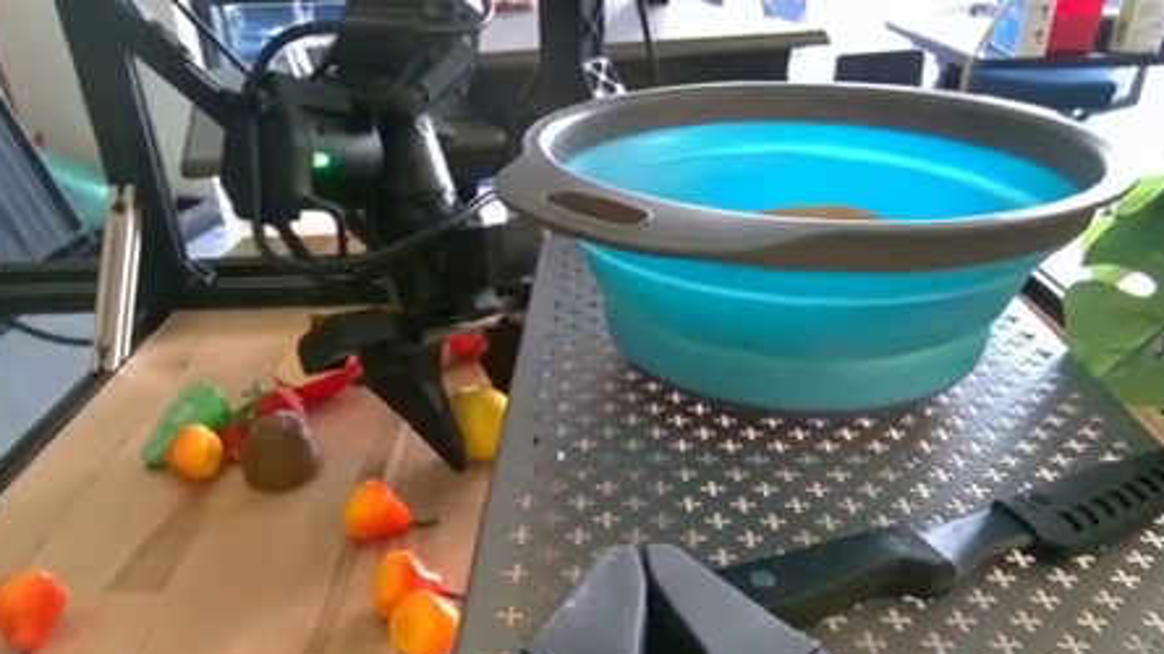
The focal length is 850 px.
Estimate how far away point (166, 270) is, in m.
0.700
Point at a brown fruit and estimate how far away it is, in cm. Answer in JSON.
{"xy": [283, 456], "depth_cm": 49.5}
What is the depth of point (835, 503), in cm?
24.8
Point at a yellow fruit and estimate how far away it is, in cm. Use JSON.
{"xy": [482, 404], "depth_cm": 49.8}
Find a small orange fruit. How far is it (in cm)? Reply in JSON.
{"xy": [425, 626], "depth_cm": 37.5}
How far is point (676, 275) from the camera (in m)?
0.248
